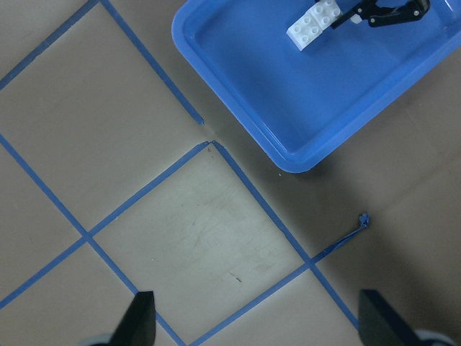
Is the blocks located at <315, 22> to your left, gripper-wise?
no
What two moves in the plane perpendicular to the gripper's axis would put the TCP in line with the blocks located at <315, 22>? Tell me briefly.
Move 3.7 inches to the right and 8.7 inches up.
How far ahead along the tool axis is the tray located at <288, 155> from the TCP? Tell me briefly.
12.3 inches more.
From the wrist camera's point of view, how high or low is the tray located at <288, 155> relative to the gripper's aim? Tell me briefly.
Target offset 2.0 inches up.
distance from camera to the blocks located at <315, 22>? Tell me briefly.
16.7 inches, roughly.
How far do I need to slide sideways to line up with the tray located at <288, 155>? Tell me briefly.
Approximately 2.6 inches to the right.
